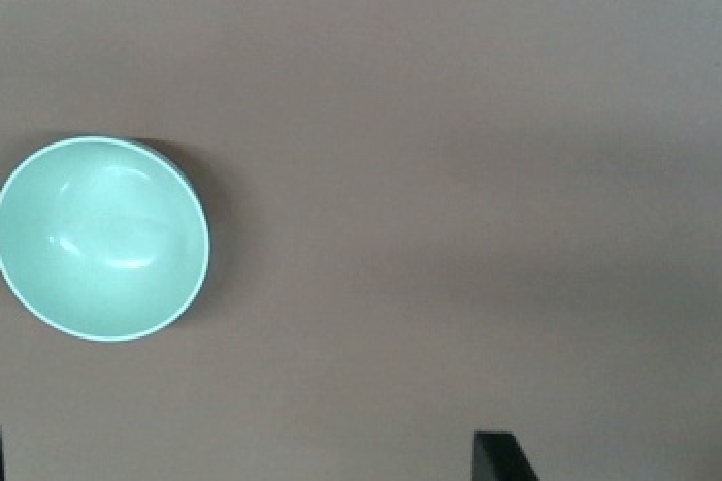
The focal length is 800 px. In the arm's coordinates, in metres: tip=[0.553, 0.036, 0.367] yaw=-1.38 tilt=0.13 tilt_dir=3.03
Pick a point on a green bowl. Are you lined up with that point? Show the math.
Green bowl: at (102, 238)
Going straight down, the gripper lands at: (297, 115)
Offset right in the image ≈ -0.135 m
Offset up in the image ≈ -0.085 m
Image right, in the arm's axes = (cos(yaw), sin(yaw)) = (cos(-1.38), sin(-1.38)) = (0.190, -0.982)
Image up, in the arm's axes = (-sin(yaw), cos(yaw)) = (0.982, 0.190)
Move = offset right × image right + offset up × image up = -0.135 × (0.190, -0.982) + (-0.085) × (0.982, 0.190) = (-0.109, 0.116) m
New position = tip + move = (0.553, 0.036) + (-0.109, 0.116) = (0.444, 0.152) m
Length of the move = √((-0.109)² + 0.116²) = 0.159 m
Lined up (within 0.02 m)? 0.159 ≥ 0.02, so no
